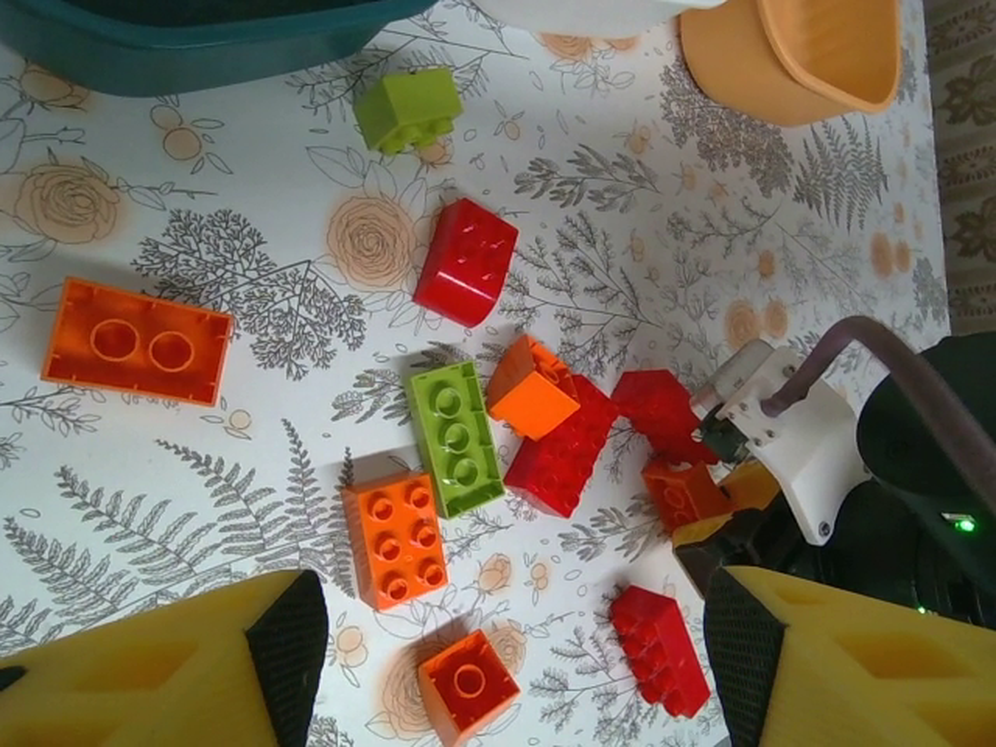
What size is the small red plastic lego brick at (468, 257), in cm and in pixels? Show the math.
Physical size ≈ 5.0 cm
Edge pixels: (449, 317), (485, 209)
Size in pixels = √((485 - 449)² + (317 - 209)²) = 114 px
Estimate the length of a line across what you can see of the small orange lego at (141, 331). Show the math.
Physical size ≈ 3.0 cm
Edge pixels: (127, 391), (150, 298)
Size in pixels = √((150 - 127)² + (391 - 298)²) = 96 px
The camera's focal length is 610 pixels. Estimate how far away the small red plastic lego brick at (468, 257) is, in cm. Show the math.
Depth = focal length · physical size / size in pixels = 610 · 5.0 / 114 = 26.8 cm
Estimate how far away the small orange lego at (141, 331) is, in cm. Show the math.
Depth = focal length · physical size / size in pixels = 610 · 3.0 / 96 = 19.1 cm
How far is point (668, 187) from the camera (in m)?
0.366
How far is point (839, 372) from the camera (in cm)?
47.1
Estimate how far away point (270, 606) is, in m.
0.077
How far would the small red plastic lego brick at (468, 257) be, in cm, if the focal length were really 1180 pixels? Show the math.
Depth = focal length · physical size / size in pixels = 1180 · 5.0 / 114 = 51.8 cm
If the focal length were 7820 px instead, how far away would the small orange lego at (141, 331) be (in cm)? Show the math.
Depth = focal length · physical size / size in pixels = 7820 · 3.0 / 96 = 244.4 cm
